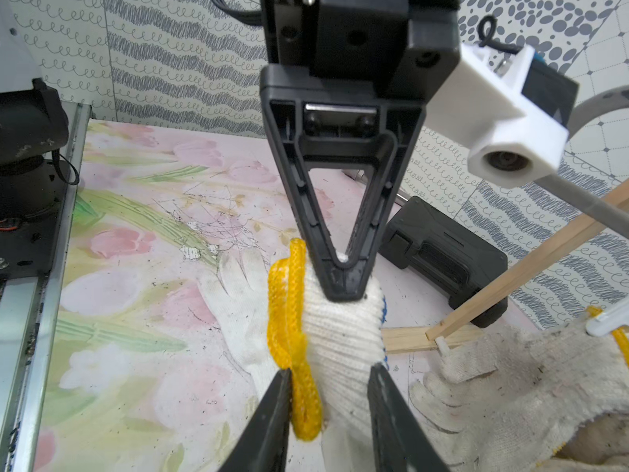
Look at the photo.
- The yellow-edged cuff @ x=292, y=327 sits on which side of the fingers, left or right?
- Left.
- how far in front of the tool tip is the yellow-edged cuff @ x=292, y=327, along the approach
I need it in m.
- 0.008 m.
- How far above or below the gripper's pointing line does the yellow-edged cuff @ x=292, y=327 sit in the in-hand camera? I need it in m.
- Up by 0.016 m.
